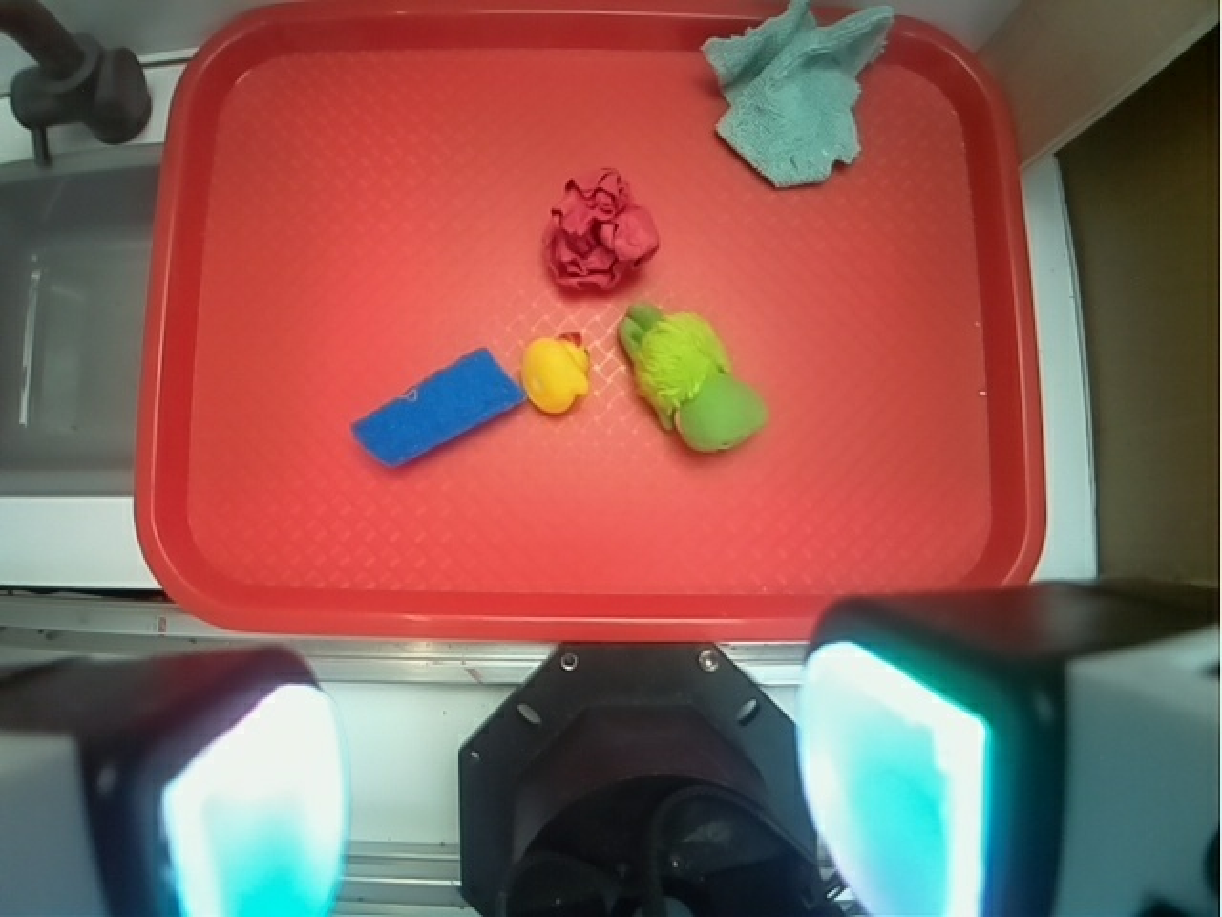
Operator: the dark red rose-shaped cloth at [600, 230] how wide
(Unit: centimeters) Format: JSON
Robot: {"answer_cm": 4.9}
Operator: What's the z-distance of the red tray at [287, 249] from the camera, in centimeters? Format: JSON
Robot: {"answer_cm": 29.5}
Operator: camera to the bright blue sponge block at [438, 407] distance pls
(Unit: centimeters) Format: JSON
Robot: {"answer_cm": 27.6}
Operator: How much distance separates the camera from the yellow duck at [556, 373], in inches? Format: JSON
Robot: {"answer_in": 10.9}
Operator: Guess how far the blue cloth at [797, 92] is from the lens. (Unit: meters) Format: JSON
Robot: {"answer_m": 0.284}
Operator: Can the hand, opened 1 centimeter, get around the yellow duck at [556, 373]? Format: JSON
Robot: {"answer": false}
